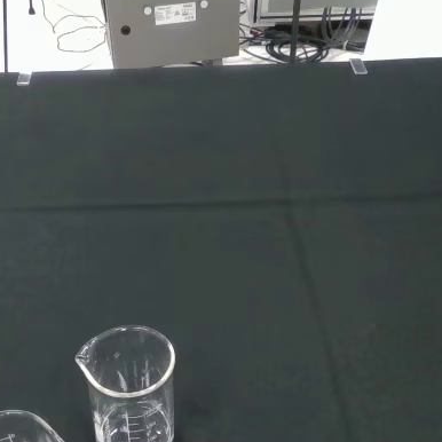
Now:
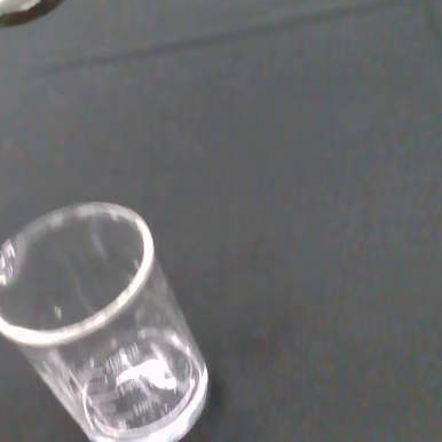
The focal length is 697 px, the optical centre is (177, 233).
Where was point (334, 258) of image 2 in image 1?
[240, 363]
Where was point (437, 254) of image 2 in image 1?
[295, 365]
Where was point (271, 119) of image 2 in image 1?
[198, 272]
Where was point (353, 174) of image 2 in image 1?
[248, 314]
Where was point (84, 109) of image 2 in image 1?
[68, 245]
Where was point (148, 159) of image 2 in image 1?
[120, 288]
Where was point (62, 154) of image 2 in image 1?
[57, 276]
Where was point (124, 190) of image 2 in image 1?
[106, 307]
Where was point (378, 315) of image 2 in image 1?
[265, 396]
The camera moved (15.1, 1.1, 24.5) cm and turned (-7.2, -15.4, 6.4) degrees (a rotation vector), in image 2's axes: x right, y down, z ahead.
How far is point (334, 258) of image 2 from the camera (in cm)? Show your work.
Same point in image 1: (240, 363)
Lens distortion: small
With the camera's turn undone = (240, 363) rotated by (7.2, 15.4, -6.4) degrees = (446, 260)
Shift in x = 446 − 334 = 112 px
Pixels from centre = 446 − 177 = 269 px
Depth = (focal length × move right − pixels from centre × move ahead) / shift = (697 × 15.1 − 269 × 24.5) / 112 = (10524.7 − 6590.5) / 112 = 3934.2 / 112 = 35.1 cm
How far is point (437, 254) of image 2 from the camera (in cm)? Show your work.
Same point in image 1: (295, 365)
Lens distortion: small
With the camera's turn undone = (295, 365) rotated by (7.2, 15.4, -6.4) degrees = (509, 257)
Shift in x = 509 − 437 = 72 px
Pixels from centre = 509 − 177 = 332 px
Depth = (focal length × move right − pixels from centre × move ahead) / shift = (697 × 15.1 − 332 × 24.5) / 72 = (10524.7 − 8134) / 72 = 2390.7 / 72 = 33.2 cm
